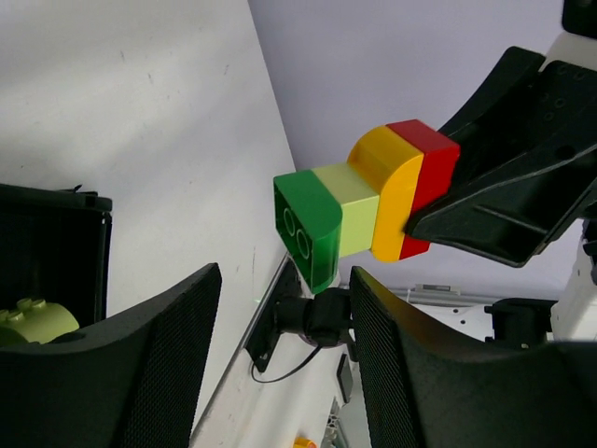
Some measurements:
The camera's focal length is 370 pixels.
[INFO] lateral correction for the green end brick seen at 308,210: right
[INFO] the pale yellow-green brick seen at 357,200 side-to-side offset: right: 3.1 centimetres
